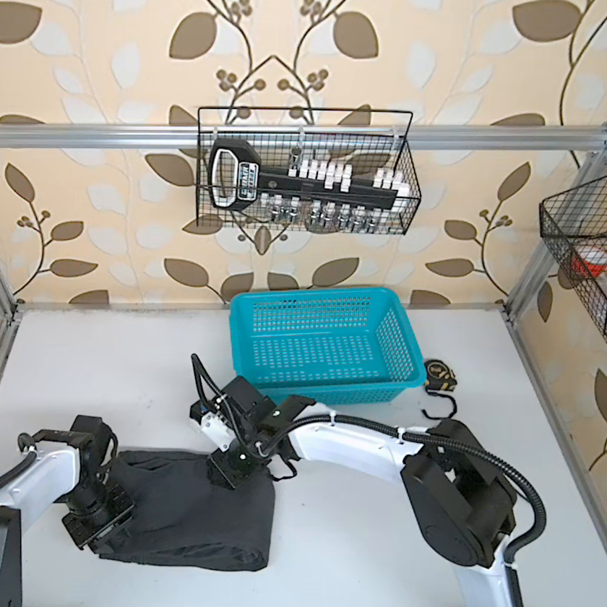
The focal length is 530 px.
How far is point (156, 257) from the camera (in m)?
1.163
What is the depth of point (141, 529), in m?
0.885
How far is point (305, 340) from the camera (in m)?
1.169
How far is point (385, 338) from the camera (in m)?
1.115
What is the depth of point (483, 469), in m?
0.553
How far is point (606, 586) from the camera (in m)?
0.860
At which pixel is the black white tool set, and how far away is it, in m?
(237, 180), 0.866 m
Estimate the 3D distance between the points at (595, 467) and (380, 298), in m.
0.515
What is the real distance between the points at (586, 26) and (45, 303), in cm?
114.5
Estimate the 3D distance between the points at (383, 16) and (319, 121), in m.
0.179
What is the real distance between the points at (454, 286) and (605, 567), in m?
0.624
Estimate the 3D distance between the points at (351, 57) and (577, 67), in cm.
37.0
